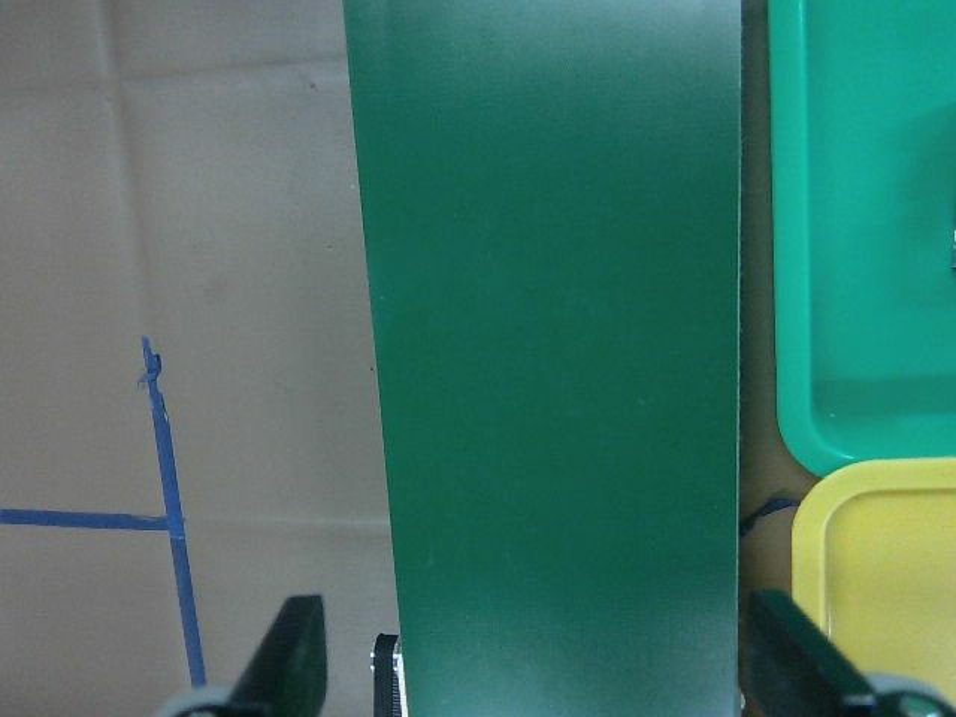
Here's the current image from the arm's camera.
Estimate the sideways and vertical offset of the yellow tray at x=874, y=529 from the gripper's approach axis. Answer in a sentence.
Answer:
The gripper should go 7.1 in to the right and 1.7 in down.
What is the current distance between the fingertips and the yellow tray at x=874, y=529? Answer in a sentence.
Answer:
The gap is 10.1 in.
